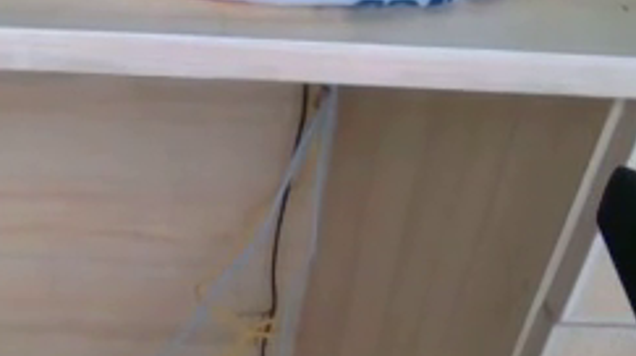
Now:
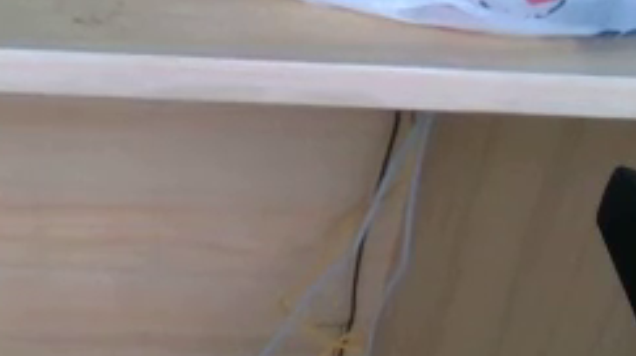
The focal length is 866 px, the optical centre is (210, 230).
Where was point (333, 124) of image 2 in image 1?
[239, 111]
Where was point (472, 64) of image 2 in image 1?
[226, 31]
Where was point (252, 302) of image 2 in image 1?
[172, 290]
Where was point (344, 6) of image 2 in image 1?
out of view
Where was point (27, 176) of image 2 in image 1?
out of view
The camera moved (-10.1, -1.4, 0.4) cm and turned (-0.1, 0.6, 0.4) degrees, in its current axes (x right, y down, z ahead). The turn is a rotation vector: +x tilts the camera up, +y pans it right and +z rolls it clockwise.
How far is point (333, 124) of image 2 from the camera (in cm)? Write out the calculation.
Same point in image 1: (239, 111)
Lens distortion: small
Corrected for the turn = (239, 111) rotated by (0.1, -0.6, -0.4) degrees = (229, 109)
Shift in x = 229 - 333 = -104 px
Pixels from centre = 229 - 210 = 19 px
Depth = (focal length * move right - pixels from centre * move ahead) / shift = (866 * (-10.1) - 19 * 0.4) / (-104) = (-8746.6 - 7.6) / (-104) = -8754.2 / (-104) = 84.2 cm
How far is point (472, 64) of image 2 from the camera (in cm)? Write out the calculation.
Same point in image 1: (226, 31)
Lens distortion: small
Corrected for the turn = (226, 31) rotated by (0.1, -0.6, -0.4) degrees = (216, 29)
Shift in x = 216 - 472 = -256 px
Pixels from centre = 216 - 210 = 6 px
Depth = (focal length * move right - pixels from centre * move ahead) / shift = (866 * (-10.1) - 6 * 0.4) / (-256) = (-8746.6 - 2.4) / (-256) = -8749 / (-256) = 34.2 cm
